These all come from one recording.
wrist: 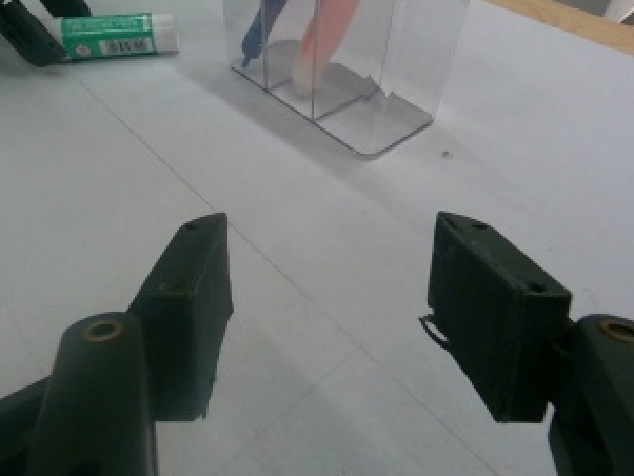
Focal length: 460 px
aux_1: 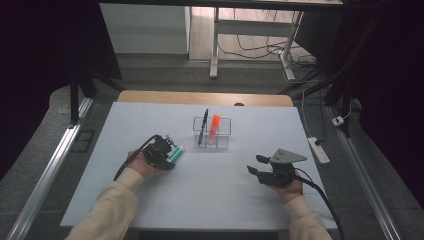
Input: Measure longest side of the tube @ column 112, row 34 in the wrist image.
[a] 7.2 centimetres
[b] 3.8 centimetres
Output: [a] 7.2 centimetres
